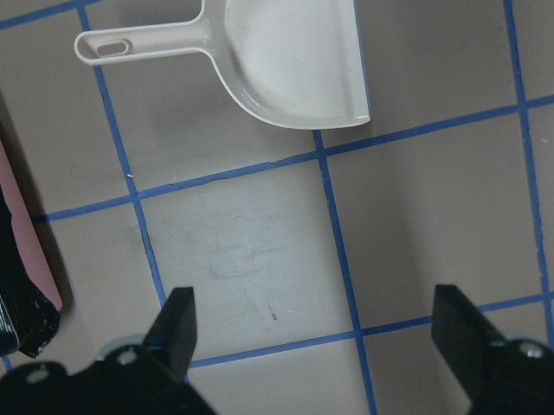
Out of pixel (x=123, y=356) and pixel (x=251, y=360), which one is the farther away?
pixel (x=251, y=360)
Distance from camera to pixel (x=394, y=286): does it exceed 0.2 m? (Y/N)
Y
Estimate, in the real 3D scene, the distance from pixel (x=32, y=144) to pixel (x=394, y=286).
0.485 m
